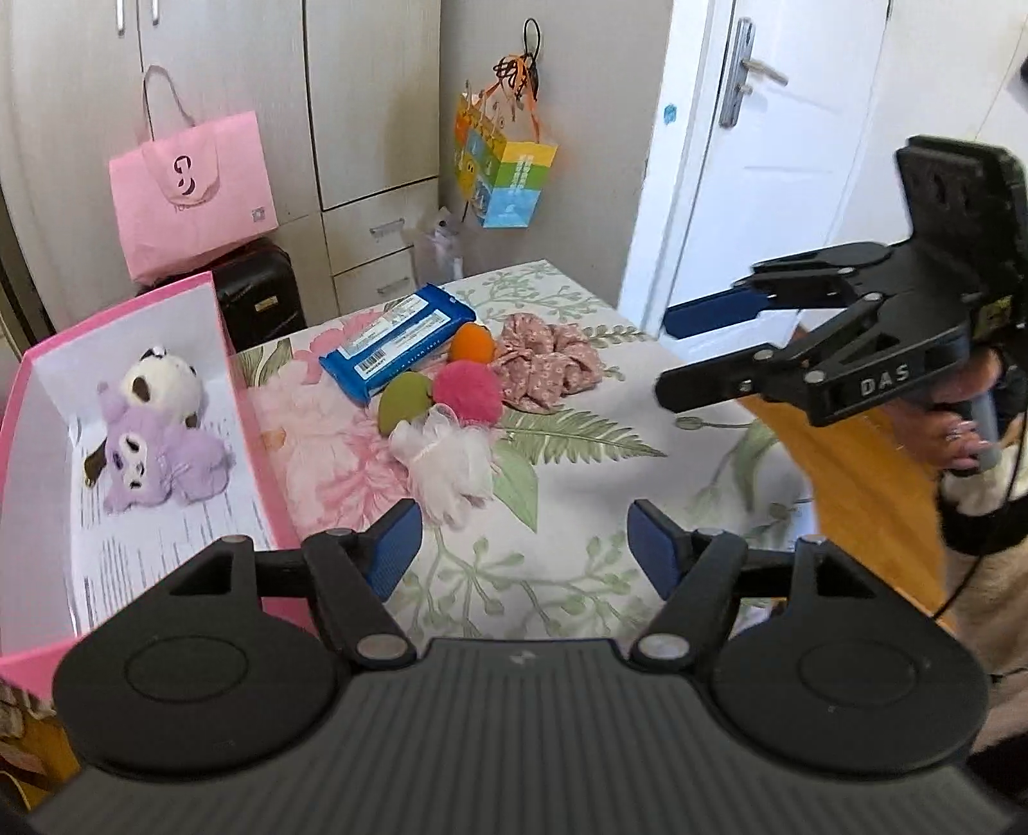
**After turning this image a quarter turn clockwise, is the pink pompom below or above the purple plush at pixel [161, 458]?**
below

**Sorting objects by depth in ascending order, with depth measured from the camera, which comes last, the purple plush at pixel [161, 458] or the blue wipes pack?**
the blue wipes pack

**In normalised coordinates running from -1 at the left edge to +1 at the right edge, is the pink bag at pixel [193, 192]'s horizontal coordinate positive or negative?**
negative

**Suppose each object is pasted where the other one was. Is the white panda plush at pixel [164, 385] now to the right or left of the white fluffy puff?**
right

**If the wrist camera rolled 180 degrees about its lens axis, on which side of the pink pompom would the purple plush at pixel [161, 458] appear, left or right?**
right

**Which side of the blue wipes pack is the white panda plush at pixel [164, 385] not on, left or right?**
right

